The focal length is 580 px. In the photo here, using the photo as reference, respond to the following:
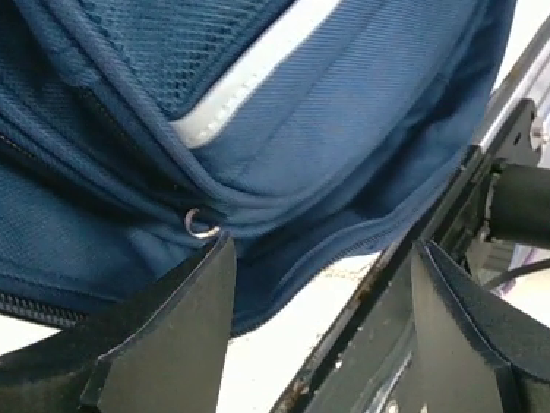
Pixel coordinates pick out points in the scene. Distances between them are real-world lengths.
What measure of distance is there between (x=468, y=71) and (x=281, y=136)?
12.7 centimetres

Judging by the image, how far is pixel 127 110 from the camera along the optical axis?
0.127 m

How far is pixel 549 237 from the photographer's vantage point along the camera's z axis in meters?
0.398

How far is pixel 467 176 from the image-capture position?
42.8 centimetres

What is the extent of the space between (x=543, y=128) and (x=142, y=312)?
0.503 meters

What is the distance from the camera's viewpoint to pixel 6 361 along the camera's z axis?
0.261 ft

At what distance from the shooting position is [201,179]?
0.143 meters

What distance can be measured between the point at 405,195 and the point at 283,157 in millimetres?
80

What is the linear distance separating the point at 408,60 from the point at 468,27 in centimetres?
5.8

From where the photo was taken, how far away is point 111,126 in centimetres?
13.2

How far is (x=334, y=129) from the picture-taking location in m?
0.177

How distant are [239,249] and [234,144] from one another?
0.171ft

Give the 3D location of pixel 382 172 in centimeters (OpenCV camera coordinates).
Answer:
(4.3, -1.4, 22.8)

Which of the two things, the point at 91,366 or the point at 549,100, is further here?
the point at 549,100

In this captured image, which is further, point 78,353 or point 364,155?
point 364,155

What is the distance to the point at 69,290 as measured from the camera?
155 mm

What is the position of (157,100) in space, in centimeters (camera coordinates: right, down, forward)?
(-2.6, -2.3, 12.9)

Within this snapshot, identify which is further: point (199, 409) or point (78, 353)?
point (199, 409)

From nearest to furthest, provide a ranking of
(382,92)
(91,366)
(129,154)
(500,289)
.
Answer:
(91,366)
(129,154)
(382,92)
(500,289)

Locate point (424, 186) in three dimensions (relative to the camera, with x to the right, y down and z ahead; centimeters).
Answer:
(6.2, -0.8, 23.2)

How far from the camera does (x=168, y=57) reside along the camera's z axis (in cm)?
12.9

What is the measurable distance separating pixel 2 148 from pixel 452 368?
4.28 inches

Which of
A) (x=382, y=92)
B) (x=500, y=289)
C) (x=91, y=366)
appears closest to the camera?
(x=91, y=366)
